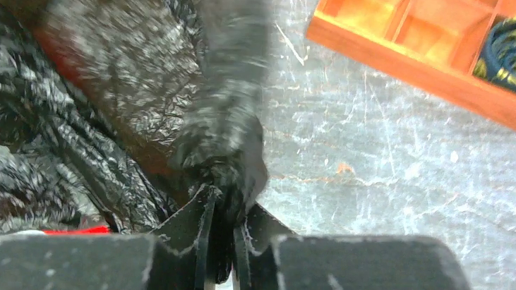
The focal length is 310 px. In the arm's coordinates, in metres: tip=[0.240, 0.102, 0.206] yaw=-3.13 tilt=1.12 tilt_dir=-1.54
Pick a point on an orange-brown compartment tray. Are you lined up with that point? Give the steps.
Orange-brown compartment tray: at (407, 6)
Going straight down, the gripper lands at: (233, 203)
Error right in the image ≈ 0.196 m
Error up in the image ≈ 0.211 m
Image right, in the arm's axes = (cos(yaw), sin(yaw)) = (cos(-3.13), sin(-3.13)) = (-1.000, -0.012)
Image up, in the arm's axes = (-sin(yaw), cos(yaw)) = (0.012, -1.000)
Move = error right × image right + error up × image up = 0.196 × (-1.000, -0.012) + 0.211 × (0.012, -1.000) = (-0.193, -0.213) m
Goal = tip + move = (0.240, 0.102) + (-0.193, -0.213) = (0.047, -0.111) m
Distance to move = √((-0.193)² + (-0.213)²) = 0.287 m
Lined up (within 0.02 m)? 0.287 ≥ 0.02, so no
